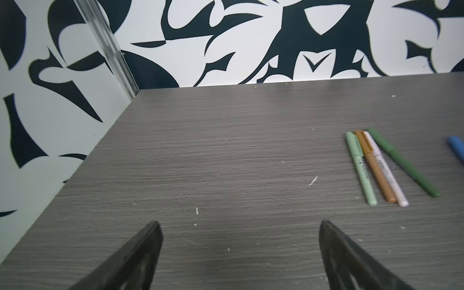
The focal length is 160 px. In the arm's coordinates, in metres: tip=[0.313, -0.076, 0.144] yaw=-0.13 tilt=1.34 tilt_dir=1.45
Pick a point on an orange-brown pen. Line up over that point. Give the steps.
Orange-brown pen: pixel (369, 157)
Where the gripper would land: (242, 285)
Gap right in the picture ≈ 0.225 m
Gap up in the picture ≈ 0.149 m
Picture right, in the arm's axes = (cos(yaw), sin(yaw)) = (cos(-0.13), sin(-0.13)) = (0.992, -0.130)
Picture up, in the arm's axes = (-sin(yaw), cos(yaw)) = (0.130, 0.992)
Move = gap right × picture right + gap up × picture up = 0.225 × (0.992, -0.130) + 0.149 × (0.130, 0.992) = (0.243, 0.119) m
Goal = tip + move = (0.313, -0.076) + (0.243, 0.119) = (0.556, 0.043) m
Length of the move = √(0.243² + 0.119²) = 0.271 m
Lined up before moving (within 0.02 m)? 0.271 ≥ 0.02, so no
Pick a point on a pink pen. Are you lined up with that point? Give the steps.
Pink pen: pixel (403, 202)
Where the gripper would land: (242, 285)
Gap right in the picture ≈ 0.226 m
Gap up in the picture ≈ 0.075 m
Picture right, in the arm's axes = (cos(yaw), sin(yaw)) = (cos(-0.13), sin(-0.13)) = (0.992, -0.130)
Picture up, in the arm's axes = (-sin(yaw), cos(yaw)) = (0.130, 0.992)
Move = gap right × picture right + gap up × picture up = 0.226 × (0.992, -0.130) + 0.075 × (0.130, 0.992) = (0.234, 0.045) m
Goal = tip + move = (0.313, -0.076) + (0.234, 0.045) = (0.547, -0.031) m
Length of the move = √(0.234² + 0.045²) = 0.238 m
Lined up (within 0.02 m)? 0.238 ≥ 0.02, so no
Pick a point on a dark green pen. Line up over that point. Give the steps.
Dark green pen: pixel (419, 178)
Where the gripper would land: (242, 285)
Gap right in the picture ≈ 0.275 m
Gap up in the picture ≈ 0.109 m
Picture right, in the arm's axes = (cos(yaw), sin(yaw)) = (cos(-0.13), sin(-0.13)) = (0.992, -0.130)
Picture up, in the arm's axes = (-sin(yaw), cos(yaw)) = (0.130, 0.992)
Move = gap right × picture right + gap up × picture up = 0.275 × (0.992, -0.130) + 0.109 × (0.130, 0.992) = (0.287, 0.072) m
Goal = tip + move = (0.313, -0.076) + (0.287, 0.072) = (0.600, -0.004) m
Length of the move = √(0.287² + 0.072²) = 0.296 m
Lined up before moving (within 0.02 m)? 0.296 ≥ 0.02, so no
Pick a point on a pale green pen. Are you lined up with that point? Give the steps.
Pale green pen: pixel (353, 142)
Where the gripper would land: (242, 285)
Gap right in the picture ≈ 0.215 m
Gap up in the picture ≈ 0.184 m
Picture right, in the arm's axes = (cos(yaw), sin(yaw)) = (cos(-0.13), sin(-0.13)) = (0.992, -0.130)
Picture up, in the arm's axes = (-sin(yaw), cos(yaw)) = (0.130, 0.992)
Move = gap right × picture right + gap up × picture up = 0.215 × (0.992, -0.130) + 0.184 × (0.130, 0.992) = (0.237, 0.155) m
Goal = tip + move = (0.313, -0.076) + (0.237, 0.155) = (0.550, 0.079) m
Length of the move = √(0.237² + 0.155²) = 0.283 m
Lined up (within 0.02 m)? 0.283 ≥ 0.02, so no
